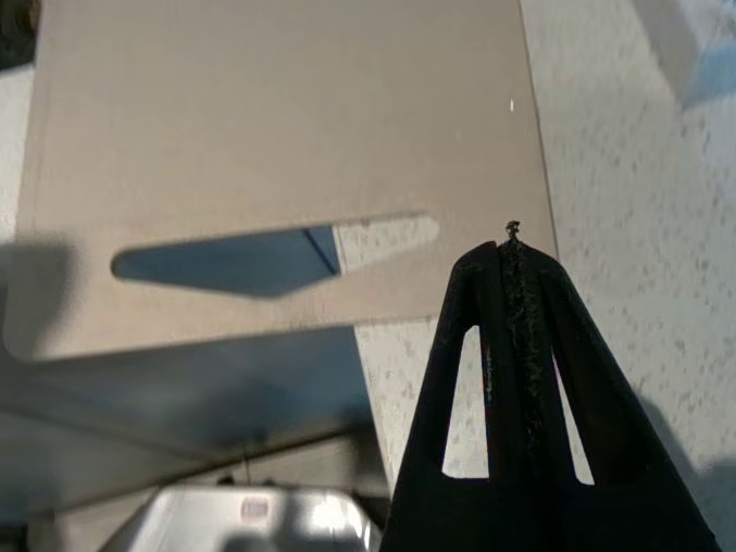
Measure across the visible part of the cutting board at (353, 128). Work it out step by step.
Actual size ≈ 25.1 cm
Opposite edges: (29, 128), (537, 128)
Size in the image = 537 − 29 = 508 px
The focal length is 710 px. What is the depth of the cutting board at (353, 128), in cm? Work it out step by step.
Distance = focal length × actual size / size in the image = 710 × 25.1 / 508 = 35.1 cm
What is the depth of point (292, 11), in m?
0.355
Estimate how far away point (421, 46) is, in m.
0.341
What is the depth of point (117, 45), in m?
0.362
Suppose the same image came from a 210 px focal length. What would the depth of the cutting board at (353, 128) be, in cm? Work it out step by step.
Distance = focal length × actual size / size in the image = 210 × 25.1 / 508 = 10.4 cm
